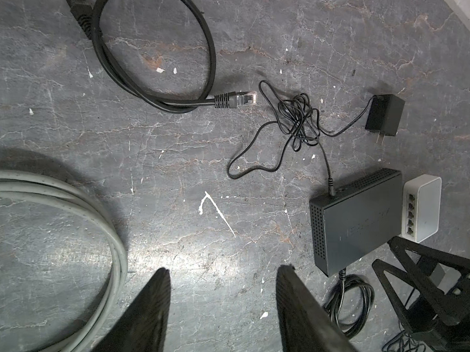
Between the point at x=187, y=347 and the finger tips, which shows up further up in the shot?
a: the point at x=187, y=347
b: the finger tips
b

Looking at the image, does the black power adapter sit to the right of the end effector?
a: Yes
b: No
a

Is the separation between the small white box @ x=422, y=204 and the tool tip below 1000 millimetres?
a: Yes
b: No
a

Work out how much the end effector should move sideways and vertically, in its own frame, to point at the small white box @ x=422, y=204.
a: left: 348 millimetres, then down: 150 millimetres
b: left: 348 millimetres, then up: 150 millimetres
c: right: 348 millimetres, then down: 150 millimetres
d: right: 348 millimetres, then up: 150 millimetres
c

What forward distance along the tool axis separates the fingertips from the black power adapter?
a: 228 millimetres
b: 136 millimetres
a

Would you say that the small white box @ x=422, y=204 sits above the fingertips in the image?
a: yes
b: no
a

